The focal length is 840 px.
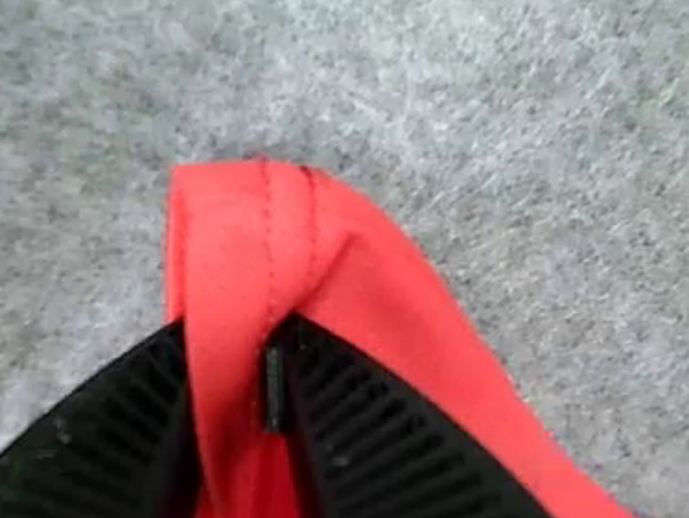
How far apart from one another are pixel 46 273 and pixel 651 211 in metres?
0.090

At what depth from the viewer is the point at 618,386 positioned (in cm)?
14.0

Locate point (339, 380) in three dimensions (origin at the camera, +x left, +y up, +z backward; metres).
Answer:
(0.001, -0.015, -0.106)

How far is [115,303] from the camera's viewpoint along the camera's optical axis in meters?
0.118

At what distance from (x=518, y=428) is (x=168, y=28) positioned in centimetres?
7.9

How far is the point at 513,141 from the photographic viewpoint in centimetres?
12.4

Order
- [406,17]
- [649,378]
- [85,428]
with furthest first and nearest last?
[649,378] → [406,17] → [85,428]

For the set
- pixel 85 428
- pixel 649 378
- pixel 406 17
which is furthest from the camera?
pixel 649 378

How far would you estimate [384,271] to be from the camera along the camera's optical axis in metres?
0.123

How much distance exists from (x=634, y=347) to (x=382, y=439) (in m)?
0.059

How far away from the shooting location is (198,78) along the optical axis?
112 mm

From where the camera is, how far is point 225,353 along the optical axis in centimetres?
11.5

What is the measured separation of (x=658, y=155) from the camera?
129 mm

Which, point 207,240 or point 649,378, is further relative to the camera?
point 649,378

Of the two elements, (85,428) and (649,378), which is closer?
(85,428)

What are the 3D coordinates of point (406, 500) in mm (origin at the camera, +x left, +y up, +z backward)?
(-6, -24, -88)

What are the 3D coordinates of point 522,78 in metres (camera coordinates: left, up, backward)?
(-0.026, 0.026, -0.122)

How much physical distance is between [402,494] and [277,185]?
4.6cm

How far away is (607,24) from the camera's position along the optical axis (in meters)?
0.122

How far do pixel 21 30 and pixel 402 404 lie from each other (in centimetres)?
6.8

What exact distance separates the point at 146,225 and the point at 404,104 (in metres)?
0.040

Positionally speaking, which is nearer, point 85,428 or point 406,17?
point 85,428

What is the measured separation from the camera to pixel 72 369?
11.9 centimetres
